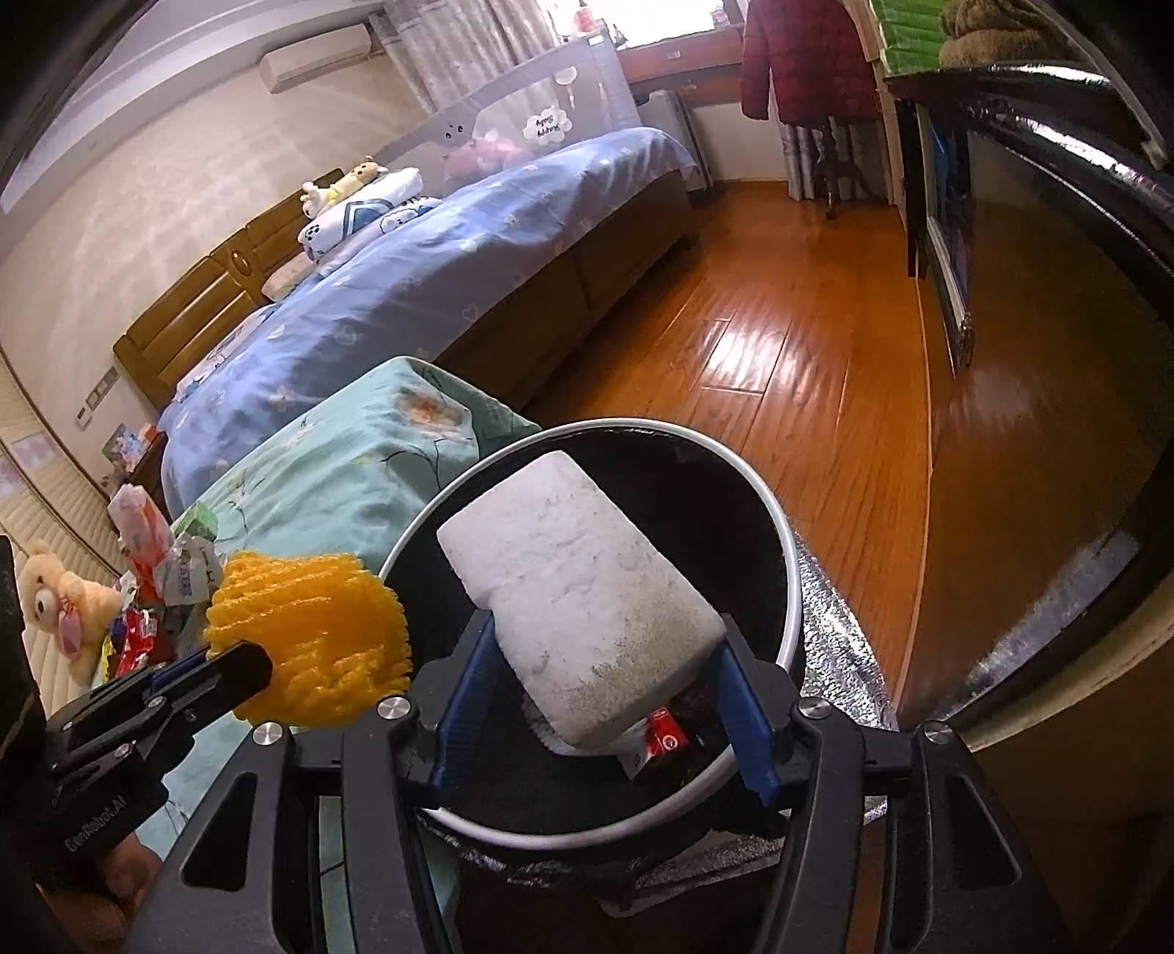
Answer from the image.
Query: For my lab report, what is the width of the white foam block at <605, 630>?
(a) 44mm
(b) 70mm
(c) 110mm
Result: (a)
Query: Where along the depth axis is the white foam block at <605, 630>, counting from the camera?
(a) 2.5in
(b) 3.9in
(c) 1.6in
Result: (b)
